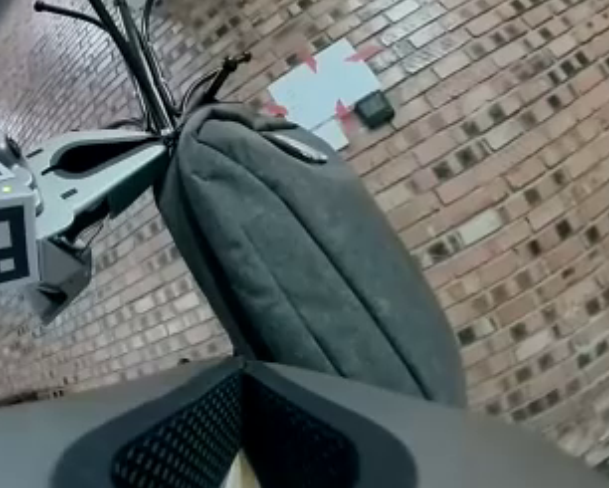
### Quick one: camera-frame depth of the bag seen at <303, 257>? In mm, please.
About 196 mm.

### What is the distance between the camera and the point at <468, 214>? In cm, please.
About 77.1 cm.

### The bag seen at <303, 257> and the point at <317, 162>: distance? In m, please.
About 0.122 m.

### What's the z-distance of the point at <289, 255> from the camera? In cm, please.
About 19.4 cm.

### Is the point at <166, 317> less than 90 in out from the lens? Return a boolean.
True

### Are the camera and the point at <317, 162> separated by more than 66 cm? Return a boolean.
False

